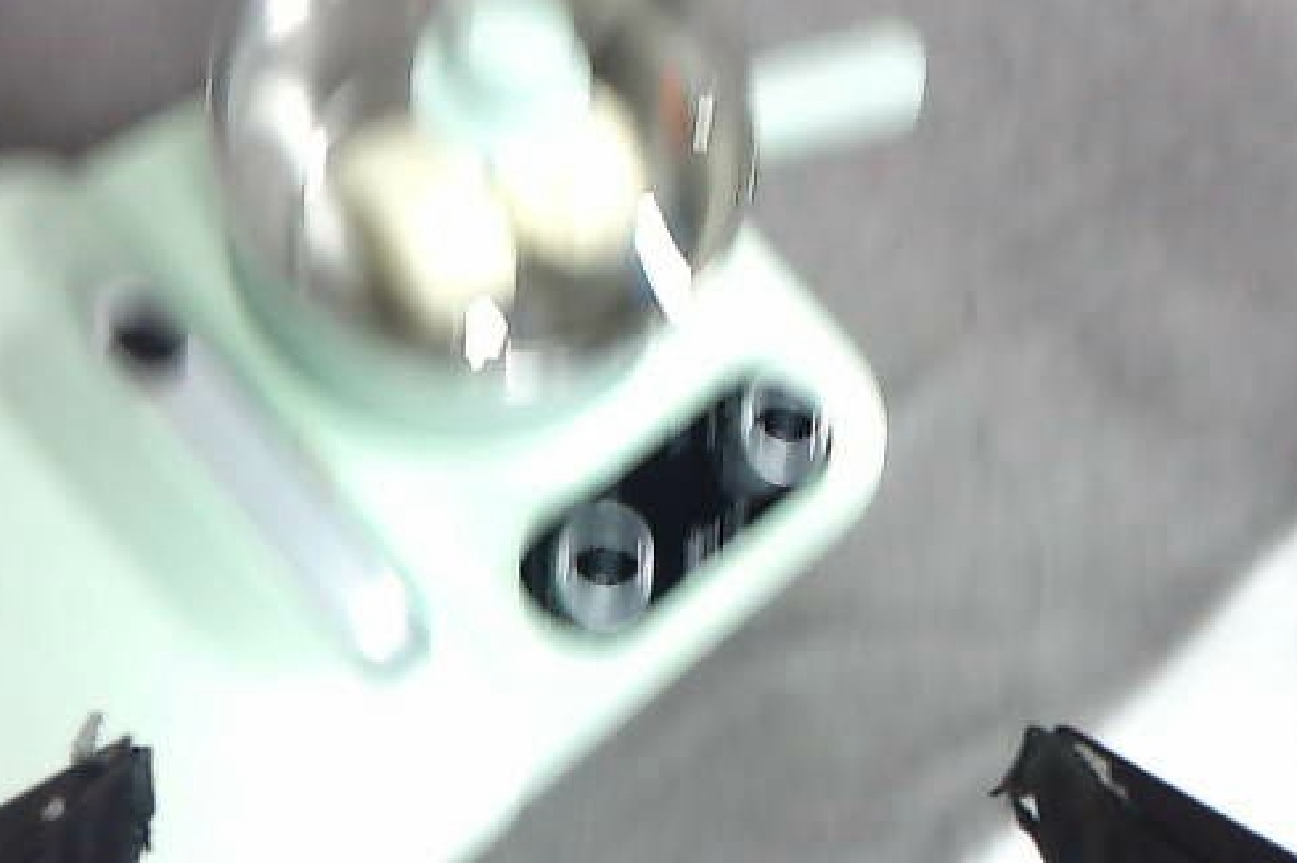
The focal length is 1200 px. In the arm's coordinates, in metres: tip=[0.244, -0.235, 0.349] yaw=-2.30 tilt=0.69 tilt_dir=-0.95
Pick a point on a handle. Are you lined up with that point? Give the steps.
Handle: pixel (848, 86)
Spot straight below the gripper: (450, 836)
Offset right in the image ≈ 0.123 m
Offset up in the image ≈ 0.243 m
Image right, in the arm's axes = (cos(yaw), sin(yaw)) = (cos(-2.30), sin(-2.30)) = (-0.666, -0.746)
Image up, in the arm's axes = (-sin(yaw), cos(yaw)) = (0.746, -0.666)
Move = offset right × image right + offset up × image up = 0.123 × (-0.666, -0.746) + 0.243 × (0.746, -0.666) = (0.099, -0.254) m
Target = tip + move = (0.244, -0.235) + (0.099, -0.254) = (0.343, -0.489) m
Length of the move = √(0.099² + (-0.254)²) = 0.273 m
Lined up (within 0.02 m)? 0.273 ≥ 0.02, so no
